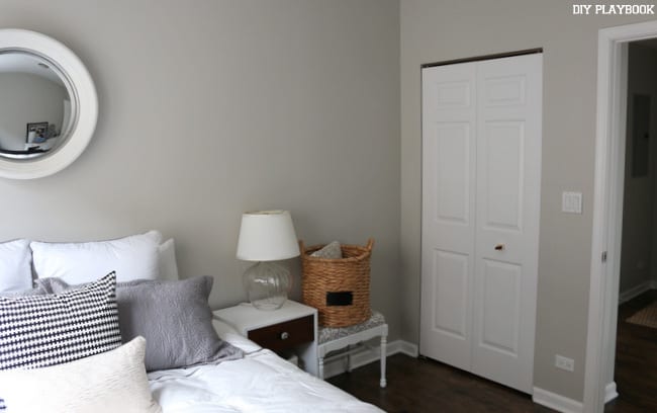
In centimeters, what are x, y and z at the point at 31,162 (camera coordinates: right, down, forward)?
(-125, -18, 246)

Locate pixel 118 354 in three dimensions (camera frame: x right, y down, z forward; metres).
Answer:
(-0.67, 0.47, 1.88)

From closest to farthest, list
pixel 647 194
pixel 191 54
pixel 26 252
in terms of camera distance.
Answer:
pixel 26 252 < pixel 191 54 < pixel 647 194

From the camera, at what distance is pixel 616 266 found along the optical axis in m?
3.15

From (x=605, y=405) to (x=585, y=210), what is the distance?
1.14 metres

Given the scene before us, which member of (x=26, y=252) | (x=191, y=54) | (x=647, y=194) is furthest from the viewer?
(x=647, y=194)

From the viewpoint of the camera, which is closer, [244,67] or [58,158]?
[58,158]

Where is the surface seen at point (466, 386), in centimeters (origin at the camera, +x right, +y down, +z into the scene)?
(84, 109, 356)

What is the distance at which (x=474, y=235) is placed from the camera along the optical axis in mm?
3604

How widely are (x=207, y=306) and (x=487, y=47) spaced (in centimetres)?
218

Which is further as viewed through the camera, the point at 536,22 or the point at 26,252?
the point at 536,22

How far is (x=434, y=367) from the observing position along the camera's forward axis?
3838 millimetres

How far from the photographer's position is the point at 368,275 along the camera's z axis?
10.9 feet

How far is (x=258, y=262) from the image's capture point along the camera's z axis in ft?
10.4

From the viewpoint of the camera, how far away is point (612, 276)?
3.10 meters

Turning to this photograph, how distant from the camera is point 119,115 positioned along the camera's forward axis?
2734 millimetres

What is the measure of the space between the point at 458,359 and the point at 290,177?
1.61m

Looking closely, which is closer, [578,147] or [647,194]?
[578,147]

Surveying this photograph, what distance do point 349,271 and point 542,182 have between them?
3.85 ft

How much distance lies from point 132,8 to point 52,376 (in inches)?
67.9

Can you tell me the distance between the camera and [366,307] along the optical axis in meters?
3.35

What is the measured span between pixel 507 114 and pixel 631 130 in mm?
2446

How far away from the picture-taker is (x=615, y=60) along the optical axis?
2.90 m
